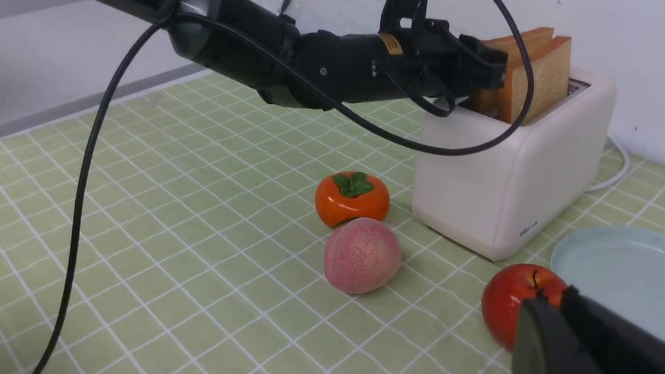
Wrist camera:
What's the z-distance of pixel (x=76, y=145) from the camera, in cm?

around 83.6 cm

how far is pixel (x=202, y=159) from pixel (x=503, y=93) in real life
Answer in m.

around 0.447 m

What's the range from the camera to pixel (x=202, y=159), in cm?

around 78.9 cm

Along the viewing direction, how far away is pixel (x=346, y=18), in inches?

around 44.5 in

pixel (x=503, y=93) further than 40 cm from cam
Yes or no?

yes

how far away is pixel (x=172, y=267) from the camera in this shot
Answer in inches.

around 23.5 in

